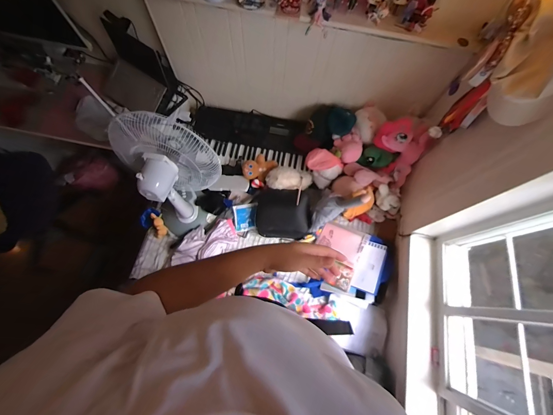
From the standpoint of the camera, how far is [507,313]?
31.08 inches

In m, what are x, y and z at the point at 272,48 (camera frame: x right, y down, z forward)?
(-0.015, -0.674, 1.077)

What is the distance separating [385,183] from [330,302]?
617mm

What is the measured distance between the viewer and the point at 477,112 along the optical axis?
80.3cm

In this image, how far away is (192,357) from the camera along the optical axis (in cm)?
21.9

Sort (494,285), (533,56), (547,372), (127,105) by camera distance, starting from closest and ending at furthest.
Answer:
(533,56)
(547,372)
(494,285)
(127,105)

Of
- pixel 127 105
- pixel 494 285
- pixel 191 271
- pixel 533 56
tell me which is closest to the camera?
pixel 191 271

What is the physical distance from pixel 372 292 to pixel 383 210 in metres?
0.394

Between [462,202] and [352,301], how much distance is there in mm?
613

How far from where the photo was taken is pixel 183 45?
114.8cm

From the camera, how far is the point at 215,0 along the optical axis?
2.895 feet

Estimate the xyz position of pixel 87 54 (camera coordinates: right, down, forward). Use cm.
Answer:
(-102.2, -82.5, 136.9)

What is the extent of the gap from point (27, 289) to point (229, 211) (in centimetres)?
132.0

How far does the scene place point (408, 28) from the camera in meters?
0.844

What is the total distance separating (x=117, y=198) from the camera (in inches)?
72.59

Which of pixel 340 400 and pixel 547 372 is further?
pixel 547 372

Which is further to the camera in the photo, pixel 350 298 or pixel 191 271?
pixel 350 298

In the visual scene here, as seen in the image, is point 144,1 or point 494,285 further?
point 494,285

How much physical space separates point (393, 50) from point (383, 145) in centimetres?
36.2

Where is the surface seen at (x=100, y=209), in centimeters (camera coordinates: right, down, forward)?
(-124.7, 1.6, 180.4)

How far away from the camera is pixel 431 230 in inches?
41.50

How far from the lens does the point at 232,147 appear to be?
1411 millimetres

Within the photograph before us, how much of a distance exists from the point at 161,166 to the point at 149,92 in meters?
0.701
